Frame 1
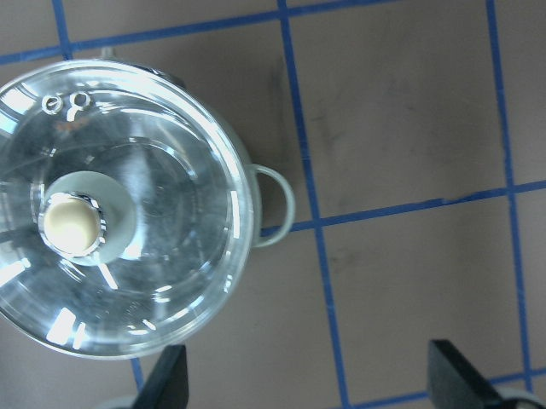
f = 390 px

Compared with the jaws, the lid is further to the left in the image.
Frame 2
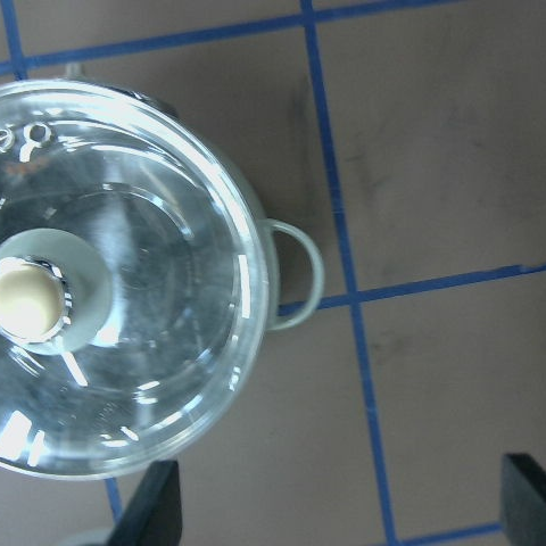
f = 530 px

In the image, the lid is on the left.
